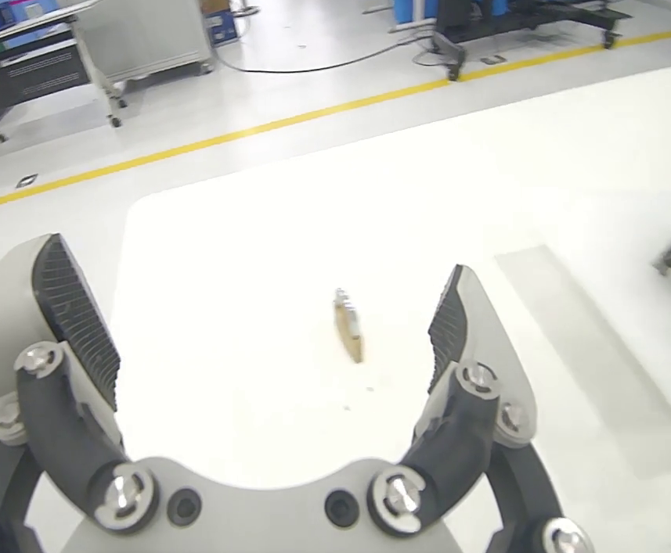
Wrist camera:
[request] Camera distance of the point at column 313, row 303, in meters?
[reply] 0.36 metres
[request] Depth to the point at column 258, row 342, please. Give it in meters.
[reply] 0.33 metres
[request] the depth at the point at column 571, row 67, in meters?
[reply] 2.11 metres
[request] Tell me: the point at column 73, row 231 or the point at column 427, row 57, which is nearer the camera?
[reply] the point at column 73, row 231
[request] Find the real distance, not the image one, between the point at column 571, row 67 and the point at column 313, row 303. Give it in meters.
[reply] 2.47 metres
